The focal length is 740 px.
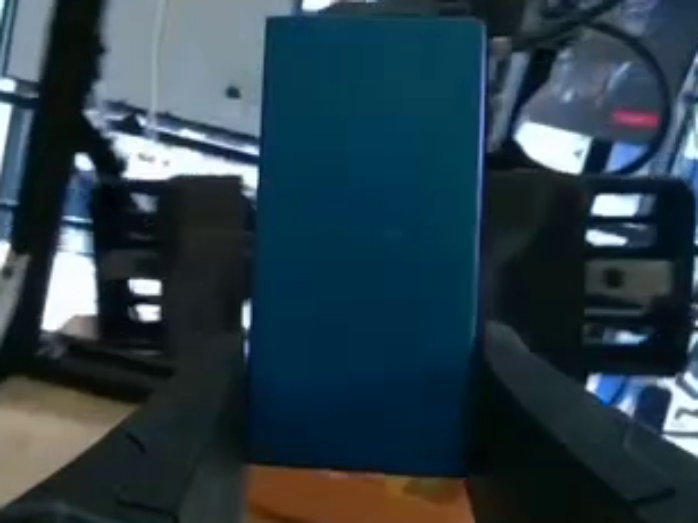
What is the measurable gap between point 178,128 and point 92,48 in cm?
262.4

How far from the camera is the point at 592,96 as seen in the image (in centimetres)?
118.0

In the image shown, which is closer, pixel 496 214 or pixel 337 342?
pixel 337 342

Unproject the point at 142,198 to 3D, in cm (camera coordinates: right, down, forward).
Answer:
(-6.5, -2.0, 22.8)

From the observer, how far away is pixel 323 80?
94mm

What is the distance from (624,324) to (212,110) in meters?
3.053

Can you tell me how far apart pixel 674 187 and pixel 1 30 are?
351.6cm

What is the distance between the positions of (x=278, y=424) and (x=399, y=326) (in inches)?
0.78

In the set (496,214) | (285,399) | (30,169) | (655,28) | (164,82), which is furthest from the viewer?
(164,82)

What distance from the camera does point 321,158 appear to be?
9.5 cm

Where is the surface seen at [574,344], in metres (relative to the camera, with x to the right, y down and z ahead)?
(0.060, 0.022, 0.206)

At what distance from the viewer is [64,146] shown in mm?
582

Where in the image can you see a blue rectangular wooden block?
[371,235]

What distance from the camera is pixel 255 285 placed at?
95 mm

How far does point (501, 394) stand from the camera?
3.40 inches

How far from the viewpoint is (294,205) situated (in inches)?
3.72

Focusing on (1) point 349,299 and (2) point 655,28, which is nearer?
(1) point 349,299

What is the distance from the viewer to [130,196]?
0.228 meters
